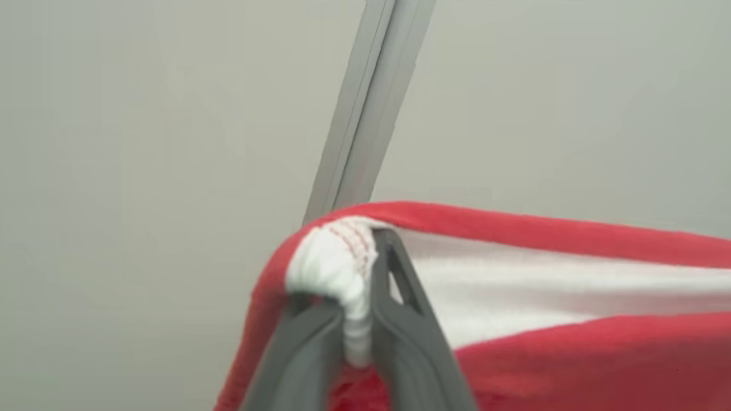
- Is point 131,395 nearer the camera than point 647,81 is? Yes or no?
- Yes
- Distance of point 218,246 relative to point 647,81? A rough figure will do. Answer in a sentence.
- The distance separating point 647,81 and point 218,246 is roughly 21in.
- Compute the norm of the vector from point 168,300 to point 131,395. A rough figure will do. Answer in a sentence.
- Going straight from point 168,300 to point 131,395 covers 4in.
